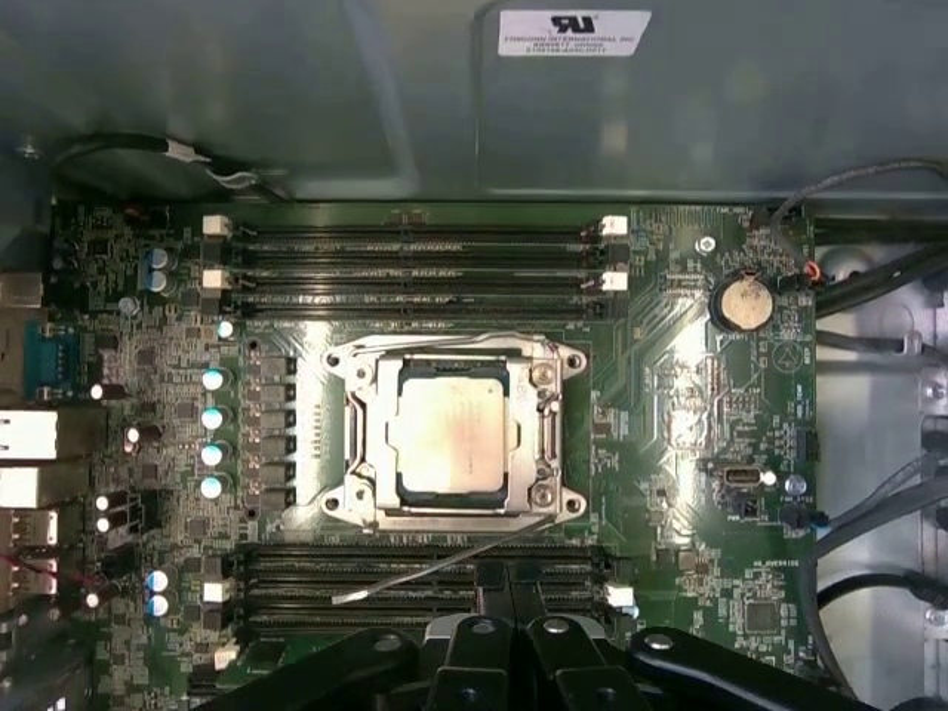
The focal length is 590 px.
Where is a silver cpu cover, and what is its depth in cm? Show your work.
Position in the image: (452, 415)
Edge pixels: (347, 433), (562, 433)
Size in pixels = 562 − 347 = 215 px
True size ≈ 8.2 cm
Distance from the camera = focal length × true size ÷ size in pixels = 590 × 8.2 ÷ 215 = 22.5 cm
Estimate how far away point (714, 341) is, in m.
0.231
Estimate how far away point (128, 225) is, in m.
0.231
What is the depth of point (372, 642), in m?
0.107
